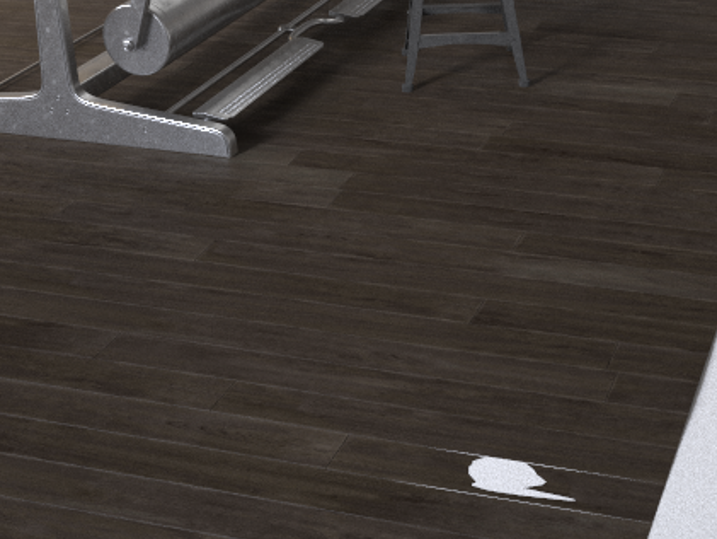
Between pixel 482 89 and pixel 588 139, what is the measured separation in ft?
1.59

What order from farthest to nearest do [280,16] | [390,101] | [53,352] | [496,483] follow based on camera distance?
[280,16] → [390,101] → [53,352] → [496,483]

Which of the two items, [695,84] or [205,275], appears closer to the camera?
[205,275]

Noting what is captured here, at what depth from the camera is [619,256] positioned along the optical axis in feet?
10.8

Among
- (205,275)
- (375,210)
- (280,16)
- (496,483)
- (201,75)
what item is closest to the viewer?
(496,483)

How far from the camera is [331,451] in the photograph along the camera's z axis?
2700mm

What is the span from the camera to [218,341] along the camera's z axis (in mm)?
3067

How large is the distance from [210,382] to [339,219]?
74 cm

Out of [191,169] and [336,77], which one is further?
[336,77]

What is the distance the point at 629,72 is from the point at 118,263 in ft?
5.65

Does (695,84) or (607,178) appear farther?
(695,84)

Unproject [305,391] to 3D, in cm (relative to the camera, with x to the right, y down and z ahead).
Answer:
(-10, 22, 288)

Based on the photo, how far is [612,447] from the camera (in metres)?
2.65

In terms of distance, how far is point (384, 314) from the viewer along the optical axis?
123 inches

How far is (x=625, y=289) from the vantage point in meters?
3.16

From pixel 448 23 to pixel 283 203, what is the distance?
57.2 inches

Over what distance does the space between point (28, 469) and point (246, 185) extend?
122cm

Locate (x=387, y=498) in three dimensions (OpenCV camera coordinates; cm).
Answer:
(5, 38, 257)

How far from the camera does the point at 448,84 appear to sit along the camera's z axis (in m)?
4.34

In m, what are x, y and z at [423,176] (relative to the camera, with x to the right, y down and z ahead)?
(0.16, -0.23, 3.75)

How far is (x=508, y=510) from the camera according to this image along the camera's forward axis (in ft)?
8.24

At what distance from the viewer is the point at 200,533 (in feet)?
8.25

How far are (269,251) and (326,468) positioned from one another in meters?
0.87
